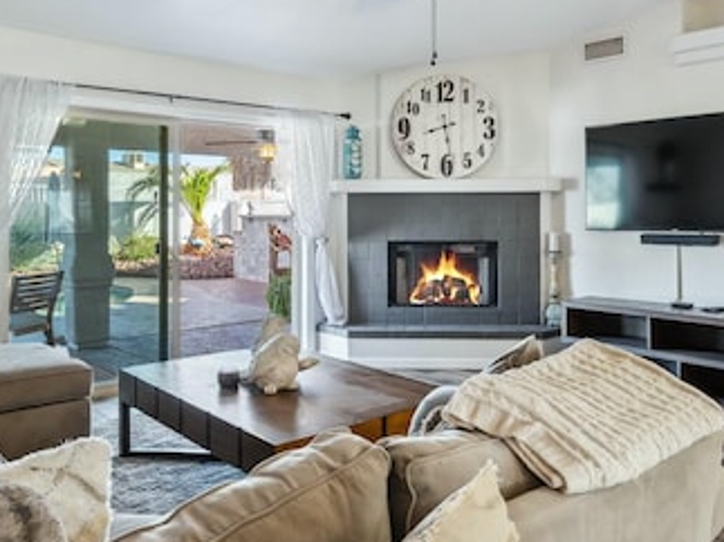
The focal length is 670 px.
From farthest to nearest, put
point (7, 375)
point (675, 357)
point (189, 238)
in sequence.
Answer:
point (189, 238) → point (675, 357) → point (7, 375)

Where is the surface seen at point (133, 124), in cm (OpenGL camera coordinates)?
(-165, 107, -478)

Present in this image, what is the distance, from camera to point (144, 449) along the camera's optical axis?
357 centimetres

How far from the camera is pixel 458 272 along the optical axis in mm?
5674

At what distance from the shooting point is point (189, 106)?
16.1ft

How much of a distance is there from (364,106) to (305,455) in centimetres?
503

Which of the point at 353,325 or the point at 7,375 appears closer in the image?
the point at 7,375

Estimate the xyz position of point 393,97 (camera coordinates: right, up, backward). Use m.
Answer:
(0.28, 1.52, -5.73)

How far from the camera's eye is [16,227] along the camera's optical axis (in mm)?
4343

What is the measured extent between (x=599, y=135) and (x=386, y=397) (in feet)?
9.75

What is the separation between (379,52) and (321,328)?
2313 mm

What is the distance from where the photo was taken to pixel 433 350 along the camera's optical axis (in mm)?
5317

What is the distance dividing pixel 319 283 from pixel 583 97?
2.61m

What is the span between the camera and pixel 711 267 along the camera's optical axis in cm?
454

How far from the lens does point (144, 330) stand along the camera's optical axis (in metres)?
5.00

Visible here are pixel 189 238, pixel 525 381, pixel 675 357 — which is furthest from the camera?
pixel 189 238

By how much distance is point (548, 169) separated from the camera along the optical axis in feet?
17.7

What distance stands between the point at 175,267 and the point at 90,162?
0.96 meters

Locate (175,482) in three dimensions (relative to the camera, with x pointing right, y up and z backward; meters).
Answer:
(-0.84, -0.95, -3.15)

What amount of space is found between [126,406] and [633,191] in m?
3.57

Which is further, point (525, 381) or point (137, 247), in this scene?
point (137, 247)

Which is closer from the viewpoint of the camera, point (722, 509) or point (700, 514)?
point (700, 514)

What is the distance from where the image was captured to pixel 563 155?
5.27 m
